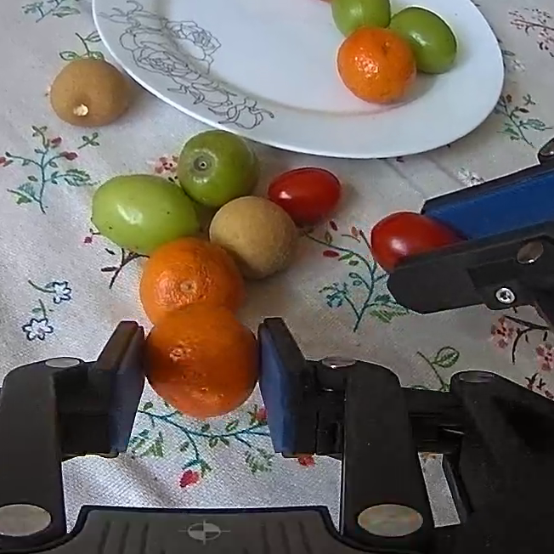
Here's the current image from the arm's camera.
If the robot picked up the orange at (198, 353) and carried it to the white plate at (227, 42), would that object end up farther from the camera or closer to it than where it started?
Farther.

In the camera image, is the white plate at (227, 42) up or down from the orange at (198, 353)?
Up.

Relative to the green fruit at (217, 165), where is the orange at (198, 353) along the camera's left/right, up/down and forward/back axes? A rough figure will do.
1 cm to the left / 4 cm down / 7 cm back.

Quick check: is the orange at (198, 353) less than 4 cm wide? Return a boolean.
True

Can you confirm whether the green fruit at (217, 165) is wider than 3.8 cm? Return a boolean.
False

